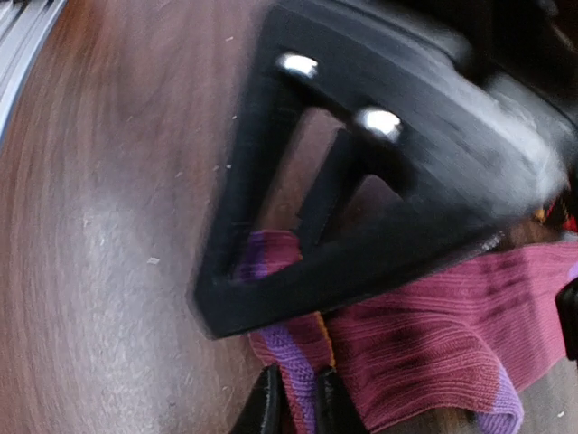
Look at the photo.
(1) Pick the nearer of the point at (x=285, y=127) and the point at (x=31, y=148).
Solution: point at (x=285, y=127)
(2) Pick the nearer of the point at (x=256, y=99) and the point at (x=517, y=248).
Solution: point at (x=256, y=99)
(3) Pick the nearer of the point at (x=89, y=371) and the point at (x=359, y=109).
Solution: point at (x=359, y=109)
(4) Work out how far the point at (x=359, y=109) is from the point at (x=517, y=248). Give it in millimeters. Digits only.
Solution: 166
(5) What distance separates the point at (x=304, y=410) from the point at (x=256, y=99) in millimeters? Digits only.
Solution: 88
